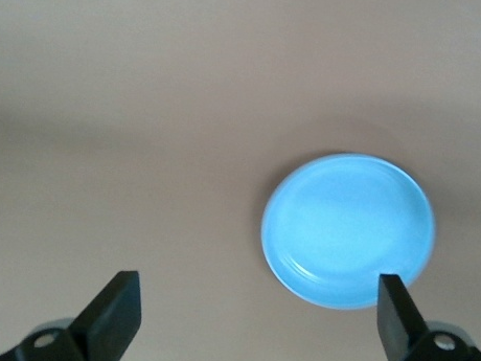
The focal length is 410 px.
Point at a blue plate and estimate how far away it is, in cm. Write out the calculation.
Pixel: (348, 219)
Endpoints: (274, 273), (418, 187)
Size in pixels = sqrt((418 - 274)**2 + (273 - 187)**2) = 168 px
Physical size ~ 19.8 cm
Distance = focal length * physical size / size in pixels = 410 * 19.8 / 168 = 48.3 cm
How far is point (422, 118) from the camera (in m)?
0.46
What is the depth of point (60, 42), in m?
0.43
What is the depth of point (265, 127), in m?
0.46
